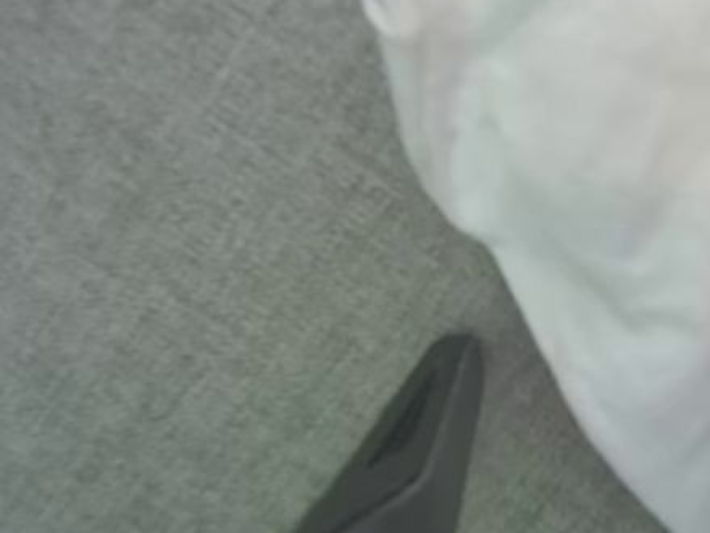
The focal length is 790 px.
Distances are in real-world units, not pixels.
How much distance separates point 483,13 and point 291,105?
26 mm

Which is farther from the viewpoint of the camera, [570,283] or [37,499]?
[37,499]

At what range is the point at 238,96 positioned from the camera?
99 millimetres

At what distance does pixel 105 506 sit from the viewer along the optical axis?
0.363 ft

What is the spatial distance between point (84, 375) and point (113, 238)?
18mm

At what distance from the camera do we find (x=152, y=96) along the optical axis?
102 mm

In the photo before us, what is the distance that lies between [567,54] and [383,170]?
0.084 feet

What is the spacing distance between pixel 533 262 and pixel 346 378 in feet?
0.089

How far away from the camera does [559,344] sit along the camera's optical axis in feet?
0.299

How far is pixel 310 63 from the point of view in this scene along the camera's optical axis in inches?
3.80

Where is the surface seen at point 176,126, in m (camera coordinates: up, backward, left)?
(0.016, -0.102, 0.019)

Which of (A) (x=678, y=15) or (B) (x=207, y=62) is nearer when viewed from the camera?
(A) (x=678, y=15)

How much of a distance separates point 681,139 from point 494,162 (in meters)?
0.021

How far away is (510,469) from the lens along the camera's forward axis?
96mm

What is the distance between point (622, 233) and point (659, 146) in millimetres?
10

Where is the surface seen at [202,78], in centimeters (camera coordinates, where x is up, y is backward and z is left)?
(2.2, -10.0, 1.6)

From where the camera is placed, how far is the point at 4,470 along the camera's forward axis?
0.114 metres

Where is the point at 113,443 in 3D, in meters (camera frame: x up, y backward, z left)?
(-0.022, -0.109, 0.029)

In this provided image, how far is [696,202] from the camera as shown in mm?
80

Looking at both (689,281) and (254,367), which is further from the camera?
(254,367)

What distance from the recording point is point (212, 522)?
0.107 m
